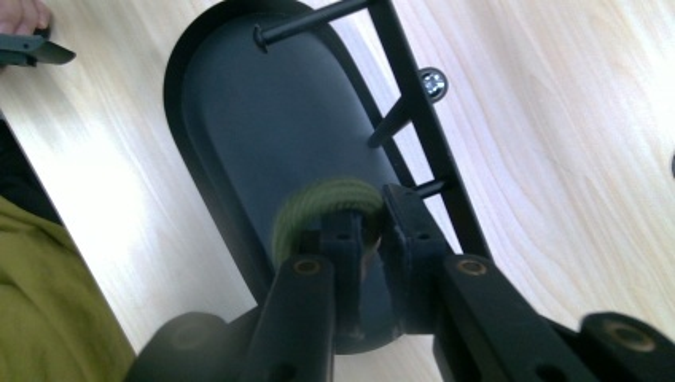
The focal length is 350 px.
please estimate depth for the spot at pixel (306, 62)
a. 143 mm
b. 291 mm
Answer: b. 291 mm
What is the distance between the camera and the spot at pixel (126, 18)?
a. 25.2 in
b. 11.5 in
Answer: b. 11.5 in
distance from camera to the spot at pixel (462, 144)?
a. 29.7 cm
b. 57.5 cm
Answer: a. 29.7 cm
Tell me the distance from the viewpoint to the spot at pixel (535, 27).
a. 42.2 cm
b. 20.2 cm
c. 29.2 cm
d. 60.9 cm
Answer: c. 29.2 cm
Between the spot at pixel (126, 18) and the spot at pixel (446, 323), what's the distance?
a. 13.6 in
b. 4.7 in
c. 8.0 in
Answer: a. 13.6 in
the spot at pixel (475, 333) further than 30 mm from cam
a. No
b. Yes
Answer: b. Yes
